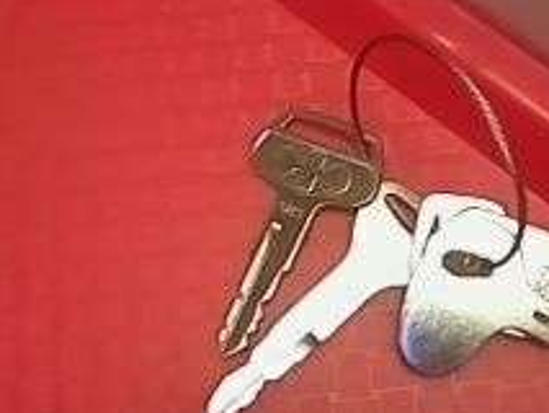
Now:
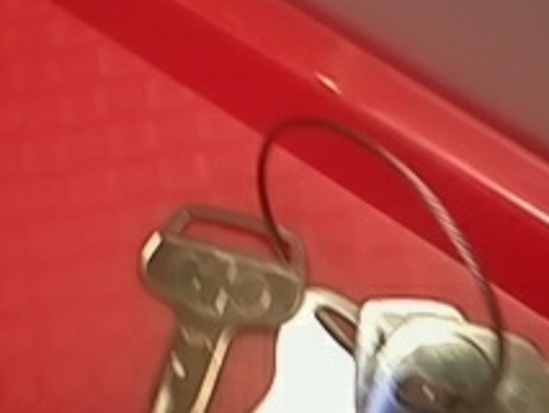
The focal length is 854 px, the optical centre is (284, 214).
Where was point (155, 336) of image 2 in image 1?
[259, 206]
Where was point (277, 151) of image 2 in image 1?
[367, 71]
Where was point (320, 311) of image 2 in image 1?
[390, 198]
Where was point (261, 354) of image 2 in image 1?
[341, 228]
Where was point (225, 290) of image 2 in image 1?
[316, 175]
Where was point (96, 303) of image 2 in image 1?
[214, 178]
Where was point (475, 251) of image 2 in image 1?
[519, 163]
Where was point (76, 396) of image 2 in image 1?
[193, 246]
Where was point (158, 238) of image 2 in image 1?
[267, 133]
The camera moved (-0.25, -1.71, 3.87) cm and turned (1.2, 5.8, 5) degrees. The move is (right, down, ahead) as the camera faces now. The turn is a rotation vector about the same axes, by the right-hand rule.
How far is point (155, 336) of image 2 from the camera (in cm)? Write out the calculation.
In image 1: (259, 206)
Lens distortion: small
With the camera's turn undone = (259, 206) rotated by (-1.2, -5.8, -5) degrees = (172, 230)
Disparity in y = 230 - 336 = -106 px
Pixels from centre = 230 - 214 = 16 px
Depth = (focal length · move down - pixels from centre · move ahead) / disparity = (854 · (-1.71) - 16 · 3.87) / (-106) = (-1460.34 - 61.92) / (-106) = -1522.26 / (-106) = 14.4 cm
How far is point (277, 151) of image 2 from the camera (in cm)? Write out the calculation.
In image 1: (367, 71)
Lens distortion: small
With the camera's turn undone = (367, 71) rotated by (-1.2, -5.8, -5) degrees = (268, 87)
Disparity in y = 87 - 151 = -64 px
Pixels from centre = 87 - 214 = -127 px
Depth = (focal length · move down - pixels from centre · move ahead) / disparity = (854 · (-1.71) - (-127) · 3.87) / (-64) = (-1460.34 - (-491.49)) / (-64) = -968.85 / (-64) = 15.1 cm
